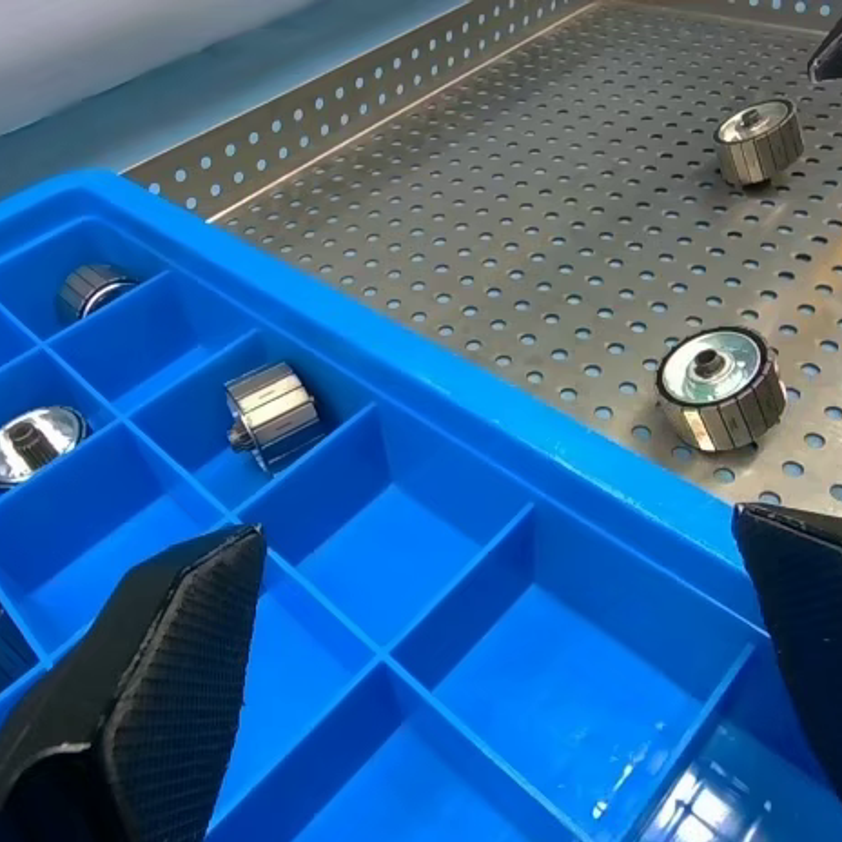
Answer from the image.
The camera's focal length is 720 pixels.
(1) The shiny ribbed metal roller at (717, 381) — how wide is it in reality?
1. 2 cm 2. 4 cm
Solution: 2
